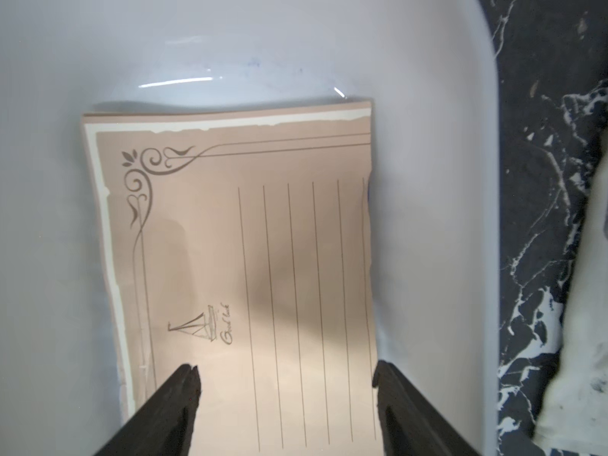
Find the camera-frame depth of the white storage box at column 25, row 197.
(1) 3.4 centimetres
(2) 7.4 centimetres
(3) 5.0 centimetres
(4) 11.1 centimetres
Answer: 4
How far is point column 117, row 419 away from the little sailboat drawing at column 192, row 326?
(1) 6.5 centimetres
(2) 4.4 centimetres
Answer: 1
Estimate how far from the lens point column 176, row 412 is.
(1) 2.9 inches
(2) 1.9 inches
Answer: 1
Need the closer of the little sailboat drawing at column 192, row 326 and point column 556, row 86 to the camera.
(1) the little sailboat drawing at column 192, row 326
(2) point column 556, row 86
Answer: 1
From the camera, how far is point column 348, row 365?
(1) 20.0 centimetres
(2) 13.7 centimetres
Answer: 2
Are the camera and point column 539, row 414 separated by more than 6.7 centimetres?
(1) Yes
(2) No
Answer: 1
